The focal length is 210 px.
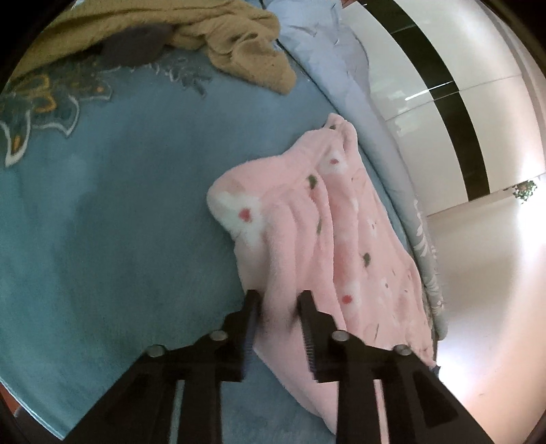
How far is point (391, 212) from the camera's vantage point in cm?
52.2

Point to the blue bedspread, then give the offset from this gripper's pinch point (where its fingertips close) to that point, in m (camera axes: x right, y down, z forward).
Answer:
[119, 222], offset (-0.080, -0.043, -0.045)

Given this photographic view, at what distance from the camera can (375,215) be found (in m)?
0.304

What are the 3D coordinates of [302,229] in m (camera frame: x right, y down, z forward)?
(0.019, -0.006, 0.140)

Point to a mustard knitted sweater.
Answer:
(239,44)

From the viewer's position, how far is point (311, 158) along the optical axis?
199 millimetres

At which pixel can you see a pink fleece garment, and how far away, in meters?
[307, 222], 0.144 meters

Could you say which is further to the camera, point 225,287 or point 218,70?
point 218,70

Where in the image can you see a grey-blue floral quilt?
(341, 58)

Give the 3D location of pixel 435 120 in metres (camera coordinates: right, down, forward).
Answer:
(1.332, -0.976, 1.137)

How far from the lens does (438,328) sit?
0.806 metres

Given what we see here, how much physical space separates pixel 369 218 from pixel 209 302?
0.246 m

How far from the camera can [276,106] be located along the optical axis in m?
0.239

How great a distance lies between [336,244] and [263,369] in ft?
0.415

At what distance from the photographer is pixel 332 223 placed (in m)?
0.196

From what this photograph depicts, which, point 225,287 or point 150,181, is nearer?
point 150,181

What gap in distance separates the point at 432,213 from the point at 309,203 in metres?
2.185

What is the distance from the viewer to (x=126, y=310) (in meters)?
0.077

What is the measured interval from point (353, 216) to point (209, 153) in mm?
148

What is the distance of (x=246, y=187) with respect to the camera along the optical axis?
4.76 inches

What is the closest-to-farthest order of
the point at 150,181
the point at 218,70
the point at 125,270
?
the point at 125,270, the point at 150,181, the point at 218,70
